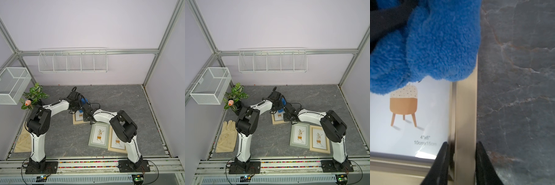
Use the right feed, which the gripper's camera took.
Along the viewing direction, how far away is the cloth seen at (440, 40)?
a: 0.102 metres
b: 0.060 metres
b
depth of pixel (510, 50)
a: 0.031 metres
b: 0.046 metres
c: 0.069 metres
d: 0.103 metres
d
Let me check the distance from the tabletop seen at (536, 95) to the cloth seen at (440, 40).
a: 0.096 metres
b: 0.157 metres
a
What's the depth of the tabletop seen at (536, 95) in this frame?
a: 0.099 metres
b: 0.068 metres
a
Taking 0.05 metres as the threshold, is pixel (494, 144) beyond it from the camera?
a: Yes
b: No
a
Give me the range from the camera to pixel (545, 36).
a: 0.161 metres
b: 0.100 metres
b
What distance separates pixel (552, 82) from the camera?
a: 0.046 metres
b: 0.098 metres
b
